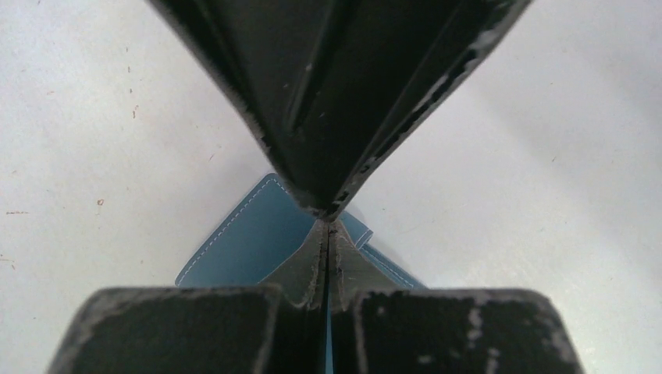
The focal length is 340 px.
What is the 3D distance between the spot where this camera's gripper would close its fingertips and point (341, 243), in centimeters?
3.8

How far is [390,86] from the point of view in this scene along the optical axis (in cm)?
6.7

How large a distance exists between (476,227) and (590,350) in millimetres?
71

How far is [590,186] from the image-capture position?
0.522 feet

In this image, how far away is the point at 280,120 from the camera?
8.0 centimetres

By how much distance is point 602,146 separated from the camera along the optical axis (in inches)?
6.36

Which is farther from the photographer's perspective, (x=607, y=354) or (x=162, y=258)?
(x=162, y=258)

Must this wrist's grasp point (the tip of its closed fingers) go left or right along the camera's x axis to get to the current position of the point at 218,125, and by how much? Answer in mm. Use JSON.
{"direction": "left", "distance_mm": 65}

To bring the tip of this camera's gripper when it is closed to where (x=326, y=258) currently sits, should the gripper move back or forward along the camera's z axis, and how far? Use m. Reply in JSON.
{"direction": "back", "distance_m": 0.050}

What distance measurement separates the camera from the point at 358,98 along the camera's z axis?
71mm

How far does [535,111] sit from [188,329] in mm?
188

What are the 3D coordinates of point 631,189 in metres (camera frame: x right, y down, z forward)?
(0.140, 0.001, 0.156)

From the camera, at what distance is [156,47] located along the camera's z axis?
0.21 metres

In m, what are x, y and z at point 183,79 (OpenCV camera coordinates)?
(-0.091, -0.067, 0.204)

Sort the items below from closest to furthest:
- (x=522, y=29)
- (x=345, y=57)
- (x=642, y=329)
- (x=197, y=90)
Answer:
(x=345, y=57) < (x=642, y=329) < (x=522, y=29) < (x=197, y=90)

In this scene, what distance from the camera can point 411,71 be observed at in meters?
0.06

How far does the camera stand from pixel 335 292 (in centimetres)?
7.4

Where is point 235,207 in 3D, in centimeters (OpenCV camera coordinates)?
(-5.3, 1.1, 18.4)

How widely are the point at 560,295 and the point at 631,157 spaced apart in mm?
75

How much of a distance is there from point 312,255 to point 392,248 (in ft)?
0.25

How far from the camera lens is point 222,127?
0.19 meters

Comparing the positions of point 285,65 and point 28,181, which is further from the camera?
point 28,181

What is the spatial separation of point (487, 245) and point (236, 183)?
134 mm

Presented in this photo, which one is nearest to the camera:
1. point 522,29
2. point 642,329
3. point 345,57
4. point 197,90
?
point 345,57

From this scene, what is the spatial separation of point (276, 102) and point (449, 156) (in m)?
0.12

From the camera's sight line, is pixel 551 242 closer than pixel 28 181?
Yes

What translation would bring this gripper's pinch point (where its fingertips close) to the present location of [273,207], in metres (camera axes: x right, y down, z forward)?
(-0.026, -0.009, 0.006)
